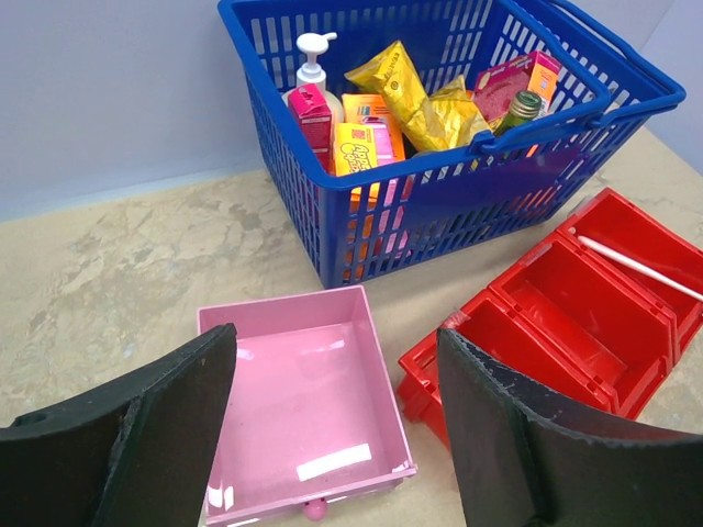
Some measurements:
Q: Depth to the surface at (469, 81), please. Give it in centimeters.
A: It's about 62.9 cm away.
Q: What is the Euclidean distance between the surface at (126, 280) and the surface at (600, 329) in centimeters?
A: Roughly 51.8 cm in a straight line.
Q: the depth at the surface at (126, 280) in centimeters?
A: That's 45.6 cm.
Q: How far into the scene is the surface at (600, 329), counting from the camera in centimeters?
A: The surface at (600, 329) sits about 46.8 cm away.
